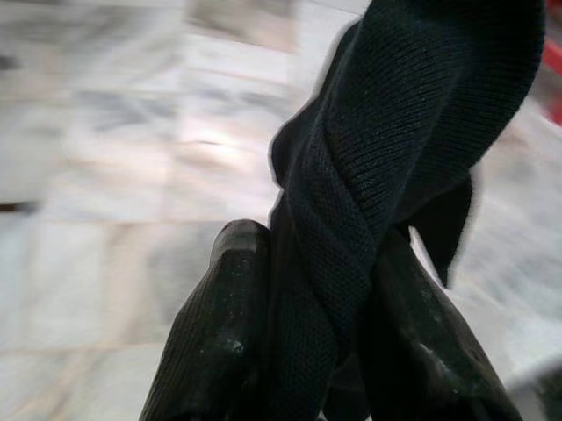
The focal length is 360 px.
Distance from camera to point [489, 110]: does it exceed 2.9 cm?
Yep.

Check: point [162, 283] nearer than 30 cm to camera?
Nope.

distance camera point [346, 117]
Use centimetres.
6.4 cm.

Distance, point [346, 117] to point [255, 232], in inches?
1.2 in.

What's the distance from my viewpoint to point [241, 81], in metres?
0.897 m.

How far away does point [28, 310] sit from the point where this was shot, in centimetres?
70.3 cm.

